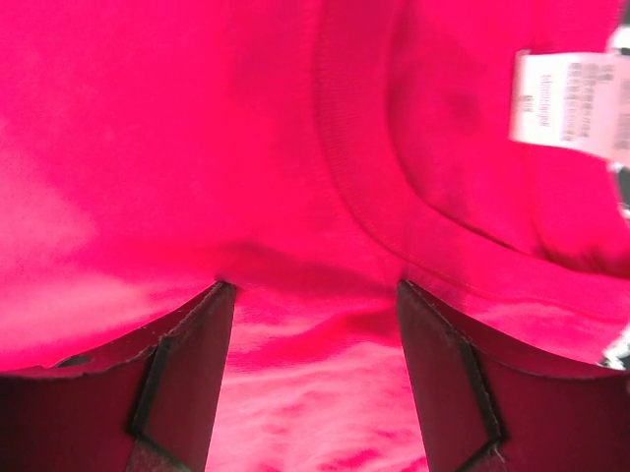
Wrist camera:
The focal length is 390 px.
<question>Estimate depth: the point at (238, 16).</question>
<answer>10.5 cm</answer>
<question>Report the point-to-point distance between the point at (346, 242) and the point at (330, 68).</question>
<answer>5.7 cm</answer>
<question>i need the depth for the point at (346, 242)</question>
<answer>13.7 cm</answer>
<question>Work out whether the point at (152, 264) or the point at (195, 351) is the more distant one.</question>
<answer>the point at (152, 264)</answer>
